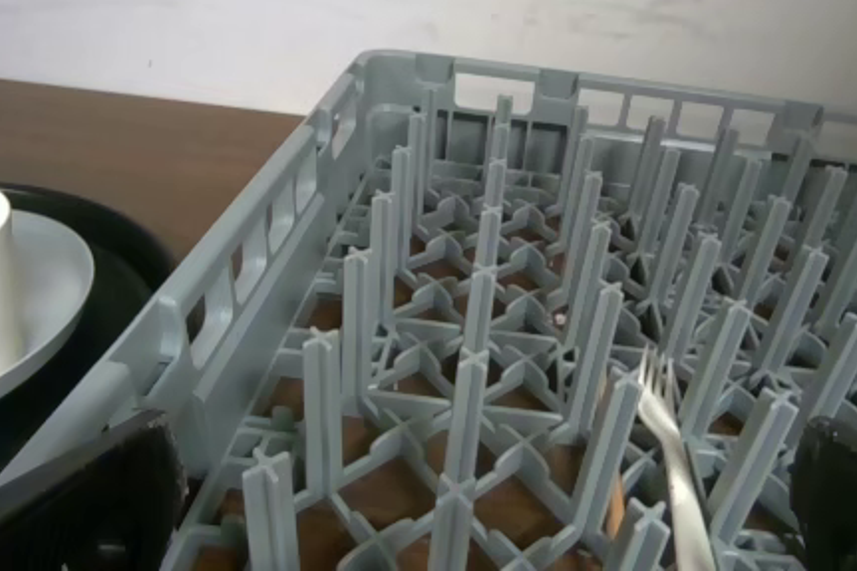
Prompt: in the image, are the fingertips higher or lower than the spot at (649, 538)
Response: The fingertips are higher in the image.

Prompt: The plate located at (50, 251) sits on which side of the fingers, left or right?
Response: Looks like left.

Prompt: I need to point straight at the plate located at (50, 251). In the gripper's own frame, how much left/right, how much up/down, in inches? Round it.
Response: It's 10 in to the left and 4 in down.

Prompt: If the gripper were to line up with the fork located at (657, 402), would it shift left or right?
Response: Confirmed: right.

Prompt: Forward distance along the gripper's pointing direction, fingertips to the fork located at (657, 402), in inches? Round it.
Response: 7 in in the pointing direction.

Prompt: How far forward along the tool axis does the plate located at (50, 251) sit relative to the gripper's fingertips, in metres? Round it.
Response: About 0.25 m.

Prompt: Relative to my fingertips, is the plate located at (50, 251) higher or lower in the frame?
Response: The plate located at (50, 251) is higher in the frame.

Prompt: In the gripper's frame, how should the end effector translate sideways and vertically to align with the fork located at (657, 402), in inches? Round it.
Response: To center the fork located at (657, 402) on the tool axis, the gripper moves 3 in to the right and 5 in down.

